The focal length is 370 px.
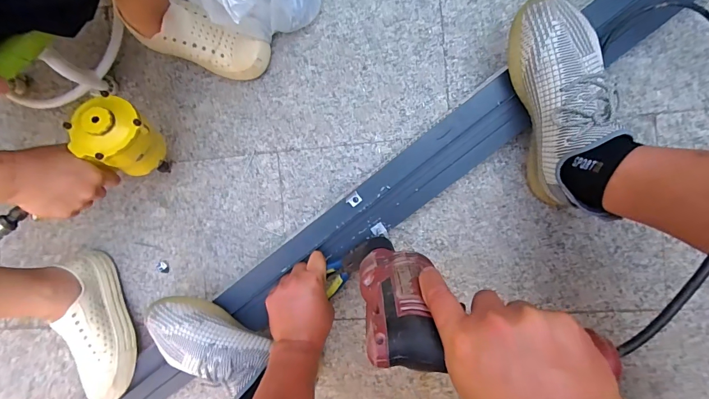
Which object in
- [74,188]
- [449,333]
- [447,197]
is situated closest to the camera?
[449,333]

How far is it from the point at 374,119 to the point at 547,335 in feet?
1.468

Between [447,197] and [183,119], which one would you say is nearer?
[447,197]

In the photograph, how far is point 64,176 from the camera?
0.459 metres

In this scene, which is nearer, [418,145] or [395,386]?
[418,145]

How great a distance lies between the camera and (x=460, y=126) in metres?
0.548

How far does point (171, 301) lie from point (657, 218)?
25.22 inches

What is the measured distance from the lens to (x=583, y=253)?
22.98 inches

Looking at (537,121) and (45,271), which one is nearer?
(537,121)

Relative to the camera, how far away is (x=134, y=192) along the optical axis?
68.9cm

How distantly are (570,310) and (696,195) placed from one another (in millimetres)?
312

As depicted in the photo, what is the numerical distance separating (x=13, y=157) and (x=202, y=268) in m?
0.326

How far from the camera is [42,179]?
1.459ft

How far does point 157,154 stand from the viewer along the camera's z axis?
1.790ft

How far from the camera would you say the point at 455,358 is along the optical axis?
0.877 ft

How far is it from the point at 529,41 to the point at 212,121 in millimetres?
522

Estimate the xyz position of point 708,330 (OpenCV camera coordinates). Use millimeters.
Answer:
(544, 202, 564)

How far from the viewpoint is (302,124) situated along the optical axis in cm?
64.0

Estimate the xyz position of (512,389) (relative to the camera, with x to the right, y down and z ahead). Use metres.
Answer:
(0.102, 0.122, 0.236)

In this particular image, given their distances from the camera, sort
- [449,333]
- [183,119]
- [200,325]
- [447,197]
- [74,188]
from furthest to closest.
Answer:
[183,119], [447,197], [200,325], [74,188], [449,333]

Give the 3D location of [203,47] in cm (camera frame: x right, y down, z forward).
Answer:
(-24.4, -24.6, 59.4)

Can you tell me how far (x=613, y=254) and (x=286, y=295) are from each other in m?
0.509

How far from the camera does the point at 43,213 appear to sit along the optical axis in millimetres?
469
